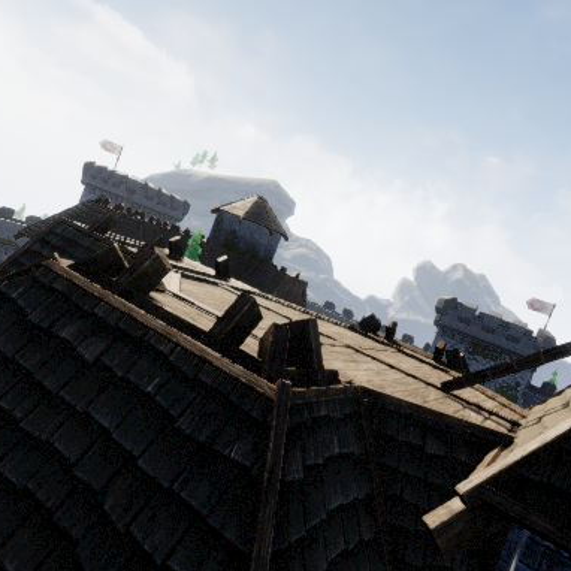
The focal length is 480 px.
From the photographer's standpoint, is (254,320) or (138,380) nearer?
(138,380)

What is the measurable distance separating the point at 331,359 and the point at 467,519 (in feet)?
8.89

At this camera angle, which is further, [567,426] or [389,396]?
[389,396]

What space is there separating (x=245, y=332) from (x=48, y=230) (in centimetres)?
700

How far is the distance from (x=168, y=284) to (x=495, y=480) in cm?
437

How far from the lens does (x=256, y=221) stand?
118 feet

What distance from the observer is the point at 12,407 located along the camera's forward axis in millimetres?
3654

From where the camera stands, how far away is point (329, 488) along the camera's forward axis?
11.5 feet

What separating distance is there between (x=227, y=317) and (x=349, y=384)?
1.39 meters

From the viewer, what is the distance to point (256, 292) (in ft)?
33.6

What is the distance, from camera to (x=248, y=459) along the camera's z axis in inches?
117

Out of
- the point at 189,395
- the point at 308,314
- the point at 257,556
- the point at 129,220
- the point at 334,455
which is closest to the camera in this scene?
the point at 257,556

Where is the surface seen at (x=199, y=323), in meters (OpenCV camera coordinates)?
(-0.85, 0.37, 4.71)

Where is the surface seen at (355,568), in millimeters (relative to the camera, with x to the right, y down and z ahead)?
(518, 2122, 3574)

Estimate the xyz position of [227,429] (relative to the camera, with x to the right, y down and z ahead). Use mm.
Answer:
(-382, 950, 3153)

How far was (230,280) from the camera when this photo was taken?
419 inches

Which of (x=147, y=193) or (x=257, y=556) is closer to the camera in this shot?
(x=257, y=556)

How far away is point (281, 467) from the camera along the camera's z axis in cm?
302

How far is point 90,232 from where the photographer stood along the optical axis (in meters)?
9.00

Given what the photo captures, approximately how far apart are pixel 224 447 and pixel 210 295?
4.47m

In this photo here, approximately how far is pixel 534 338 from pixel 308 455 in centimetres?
5050

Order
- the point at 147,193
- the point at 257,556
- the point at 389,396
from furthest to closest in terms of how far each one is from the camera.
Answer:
the point at 147,193 > the point at 389,396 > the point at 257,556

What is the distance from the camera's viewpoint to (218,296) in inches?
300
